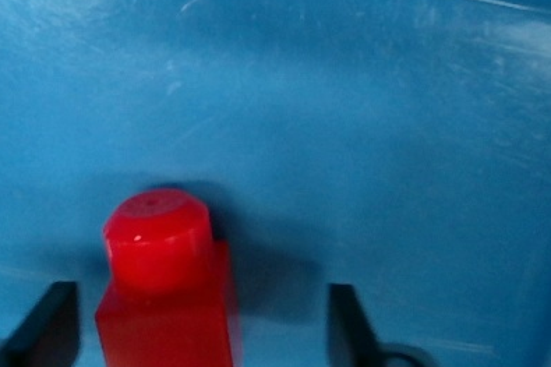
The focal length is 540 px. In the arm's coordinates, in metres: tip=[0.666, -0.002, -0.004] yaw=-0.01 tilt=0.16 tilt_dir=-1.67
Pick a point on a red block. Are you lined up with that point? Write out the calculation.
Red block: at (165, 314)
Where the gripper would land: (202, 326)
Gap right in the image ≈ -0.005 m
Gap up in the image ≈ 0.028 m
Image right, in the arm's axes = (cos(yaw), sin(yaw)) = (cos(-0.01), sin(-0.01)) = (1.000, -0.010)
Image up, in the arm's axes = (-sin(yaw), cos(yaw)) = (0.010, 1.000)
Move = gap right × image right + gap up × image up = -0.005 × (1.000, -0.010) + 0.028 × (0.010, 1.000) = (-0.005, 0.028) m
Goal = tip + move = (0.666, -0.002) + (-0.005, 0.028) = (0.661, 0.026) m
Distance to move = √((-0.005)² + 0.028²) = 0.028 m
Lined up (within 0.02 m)? 0.028 ≥ 0.02, so no
